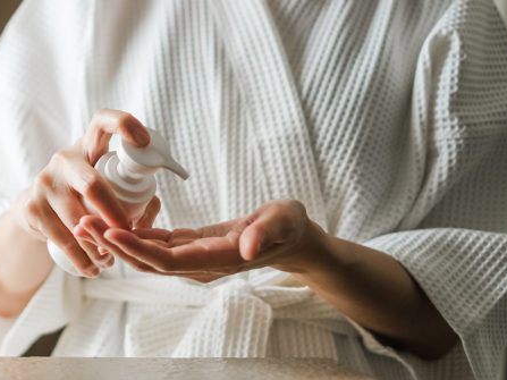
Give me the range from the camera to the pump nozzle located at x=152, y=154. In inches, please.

roughly 42.6 in

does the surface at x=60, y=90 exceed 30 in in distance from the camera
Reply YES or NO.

YES

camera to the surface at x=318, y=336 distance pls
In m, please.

roughly 1.383 m

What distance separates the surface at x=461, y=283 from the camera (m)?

roughly 1.362 m

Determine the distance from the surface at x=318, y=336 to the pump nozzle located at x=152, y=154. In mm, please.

roughly 375 mm

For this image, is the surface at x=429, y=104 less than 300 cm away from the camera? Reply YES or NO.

YES

